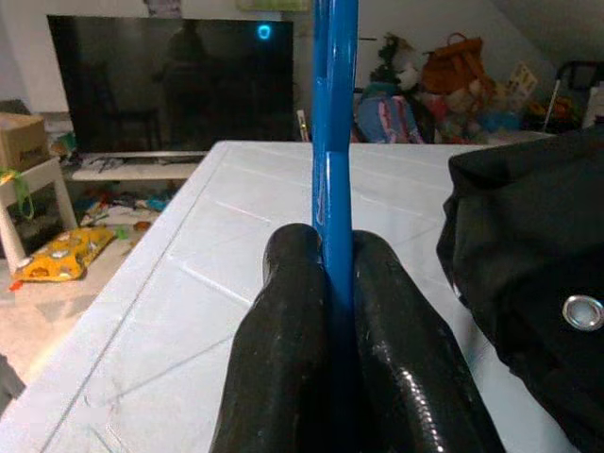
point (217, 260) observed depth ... 0.308 meters
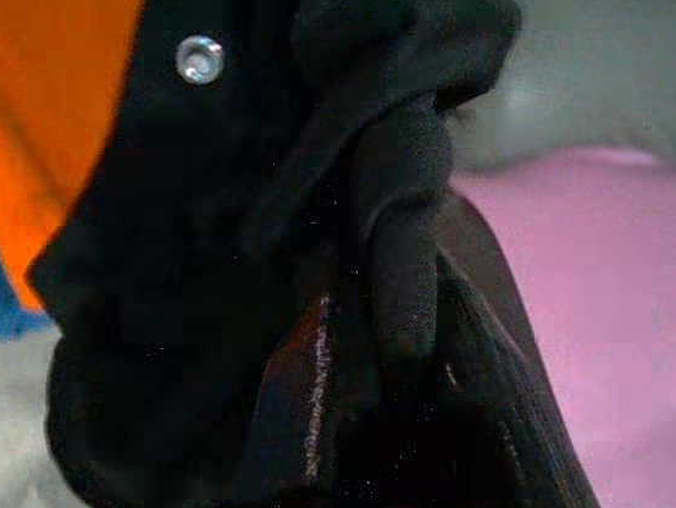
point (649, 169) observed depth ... 0.476 meters
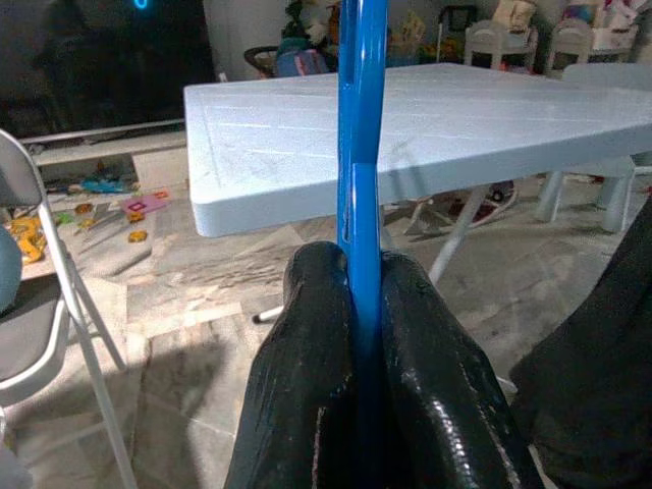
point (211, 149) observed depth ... 0.503 meters
